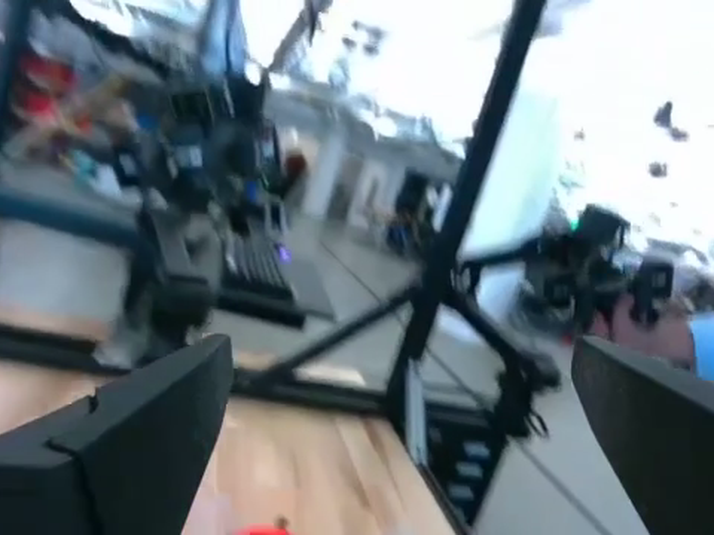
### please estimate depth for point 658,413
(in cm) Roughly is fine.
8

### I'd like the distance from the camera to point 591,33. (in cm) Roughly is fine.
317

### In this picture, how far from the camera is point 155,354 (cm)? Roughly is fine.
66

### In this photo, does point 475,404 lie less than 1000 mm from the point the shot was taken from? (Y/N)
Y

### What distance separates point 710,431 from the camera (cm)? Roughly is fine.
7

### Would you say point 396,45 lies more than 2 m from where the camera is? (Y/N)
Y

